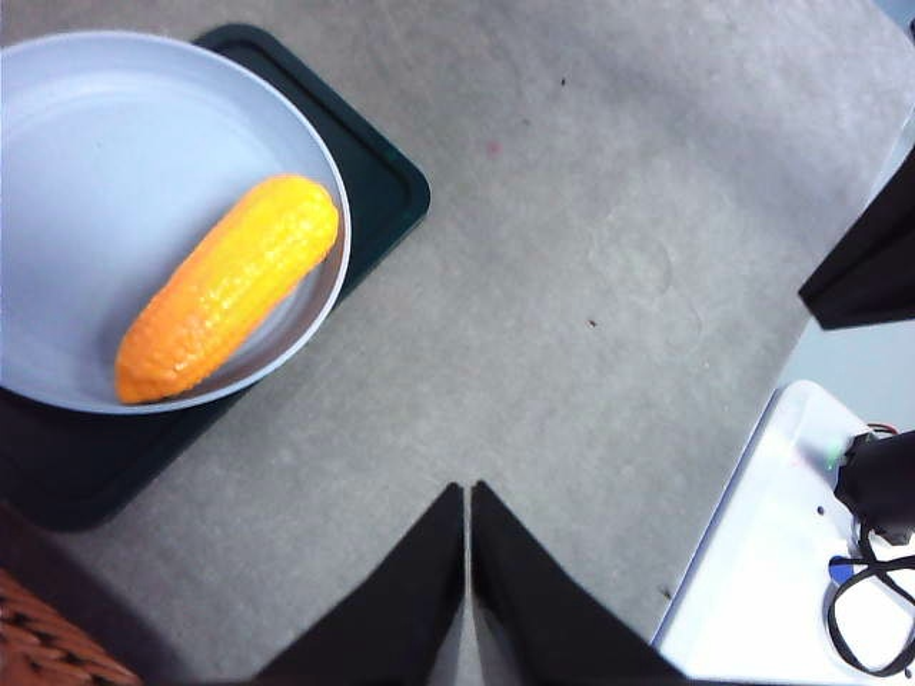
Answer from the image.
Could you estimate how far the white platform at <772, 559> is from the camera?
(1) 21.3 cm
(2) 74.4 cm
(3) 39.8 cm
3
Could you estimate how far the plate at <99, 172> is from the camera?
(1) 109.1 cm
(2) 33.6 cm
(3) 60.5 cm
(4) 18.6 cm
2
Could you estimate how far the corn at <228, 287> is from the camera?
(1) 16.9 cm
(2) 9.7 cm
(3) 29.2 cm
3
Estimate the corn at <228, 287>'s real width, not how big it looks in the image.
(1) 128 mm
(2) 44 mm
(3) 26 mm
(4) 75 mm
2
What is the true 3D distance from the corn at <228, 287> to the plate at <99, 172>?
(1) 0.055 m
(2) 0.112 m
2
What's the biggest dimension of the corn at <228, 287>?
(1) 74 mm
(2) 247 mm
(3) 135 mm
3
